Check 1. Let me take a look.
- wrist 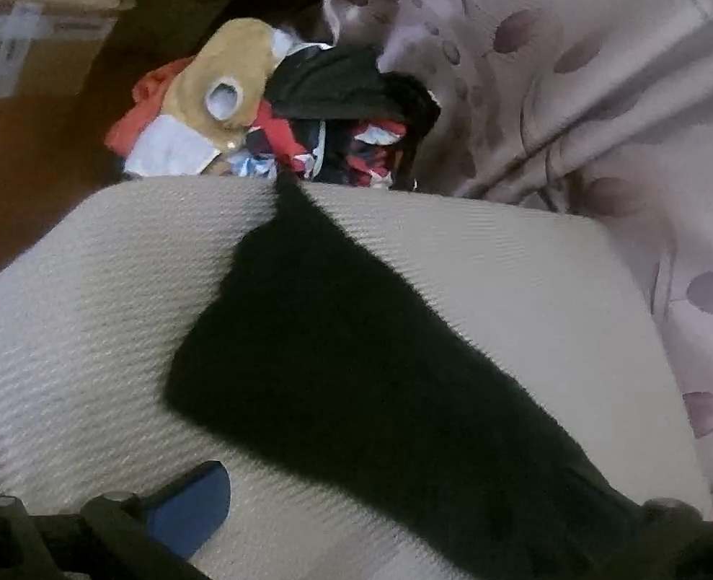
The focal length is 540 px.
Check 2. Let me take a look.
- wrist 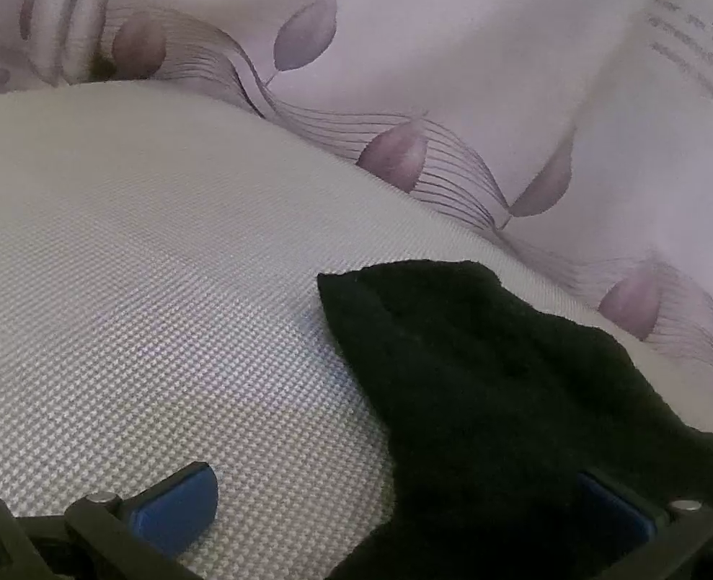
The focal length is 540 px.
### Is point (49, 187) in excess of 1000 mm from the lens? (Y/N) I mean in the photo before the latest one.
N

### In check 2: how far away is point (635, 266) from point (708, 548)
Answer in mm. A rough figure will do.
The distance is about 405 mm.

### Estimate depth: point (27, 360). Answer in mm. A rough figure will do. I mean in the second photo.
163 mm, roughly.

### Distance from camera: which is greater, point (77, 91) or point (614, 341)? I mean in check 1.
Point (77, 91), I'd say.

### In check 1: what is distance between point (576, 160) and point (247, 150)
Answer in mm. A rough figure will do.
Just about 396 mm.

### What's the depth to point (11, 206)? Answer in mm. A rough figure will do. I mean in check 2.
225 mm from the camera.

